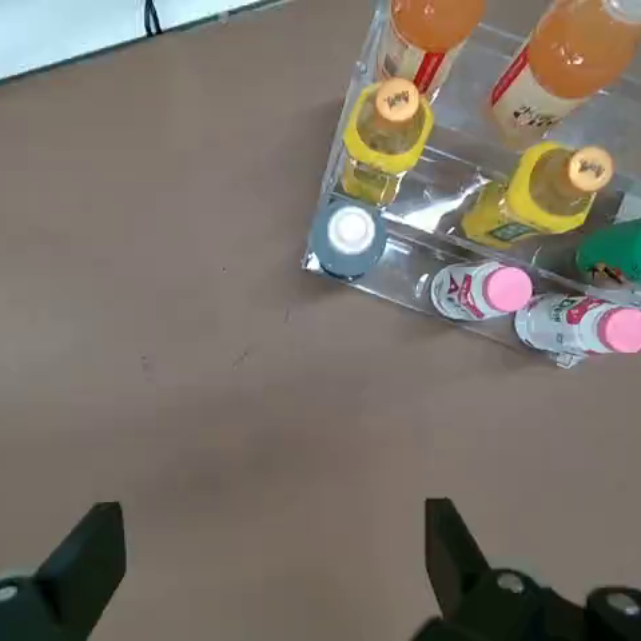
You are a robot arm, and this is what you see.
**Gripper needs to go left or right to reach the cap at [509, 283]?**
Right.

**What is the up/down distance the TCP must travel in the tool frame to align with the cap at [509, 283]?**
54 millimetres up.

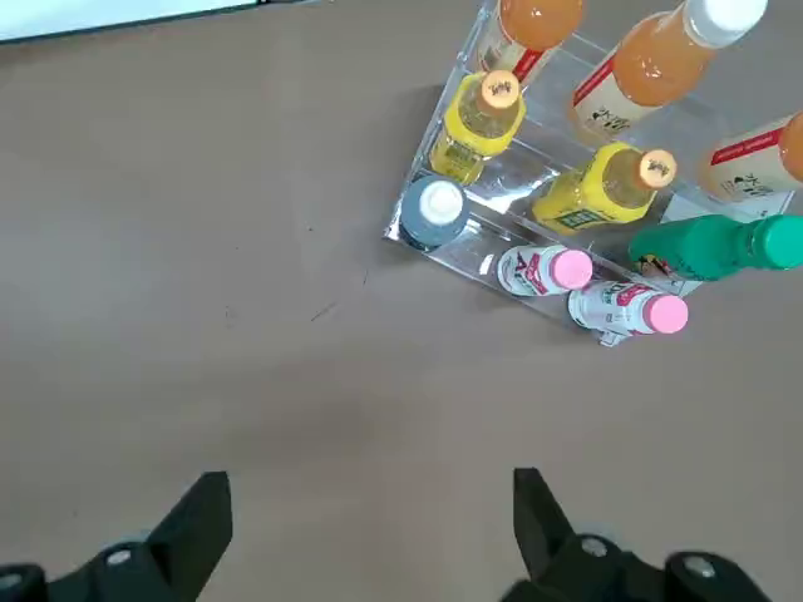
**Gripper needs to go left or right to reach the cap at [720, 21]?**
Right.

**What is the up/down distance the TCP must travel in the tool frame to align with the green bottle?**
72 millimetres up.

